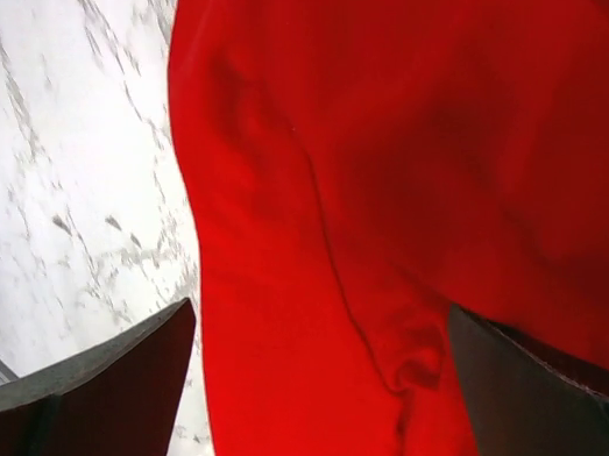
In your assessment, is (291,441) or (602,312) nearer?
(602,312)

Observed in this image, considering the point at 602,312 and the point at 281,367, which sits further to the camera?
the point at 281,367

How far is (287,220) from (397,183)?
0.049m

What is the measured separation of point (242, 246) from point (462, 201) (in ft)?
0.308

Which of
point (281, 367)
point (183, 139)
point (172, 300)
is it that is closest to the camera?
point (183, 139)

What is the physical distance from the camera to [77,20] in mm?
217

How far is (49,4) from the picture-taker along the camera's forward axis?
0.741 ft

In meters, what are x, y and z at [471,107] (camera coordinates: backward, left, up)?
(-0.120, -0.044, 0.032)

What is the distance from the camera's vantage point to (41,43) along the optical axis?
24.3 centimetres

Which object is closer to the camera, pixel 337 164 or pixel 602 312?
pixel 602 312

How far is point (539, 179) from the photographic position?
11.5 cm

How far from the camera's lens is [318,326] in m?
0.182

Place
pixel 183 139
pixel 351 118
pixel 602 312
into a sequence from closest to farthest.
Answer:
1. pixel 602 312
2. pixel 351 118
3. pixel 183 139

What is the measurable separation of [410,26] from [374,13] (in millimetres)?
12

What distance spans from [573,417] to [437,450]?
0.105 meters

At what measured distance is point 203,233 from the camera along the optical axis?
8.02 inches

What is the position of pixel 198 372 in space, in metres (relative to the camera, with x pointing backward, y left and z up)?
(-0.271, 0.063, -0.087)

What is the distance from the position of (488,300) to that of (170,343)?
0.093m

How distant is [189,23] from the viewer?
168 mm

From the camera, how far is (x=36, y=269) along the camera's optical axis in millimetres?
369

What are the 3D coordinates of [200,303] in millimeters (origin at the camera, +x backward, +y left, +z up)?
(-222, 50, -37)

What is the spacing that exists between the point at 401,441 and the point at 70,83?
0.766 ft

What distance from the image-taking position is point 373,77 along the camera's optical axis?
5.24 inches
